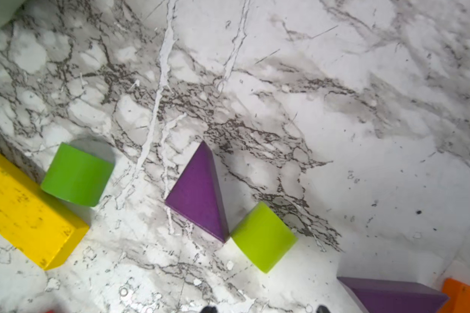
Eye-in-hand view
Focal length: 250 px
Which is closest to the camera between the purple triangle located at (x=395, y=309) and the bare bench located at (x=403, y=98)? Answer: The purple triangle is in front.
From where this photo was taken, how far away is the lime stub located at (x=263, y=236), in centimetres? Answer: Close to 15.7 centimetres.
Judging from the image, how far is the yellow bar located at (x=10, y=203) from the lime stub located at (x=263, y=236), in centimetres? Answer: I'd say 15.7 centimetres.
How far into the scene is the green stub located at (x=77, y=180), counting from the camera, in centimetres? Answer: Looks like 15.9 centimetres.
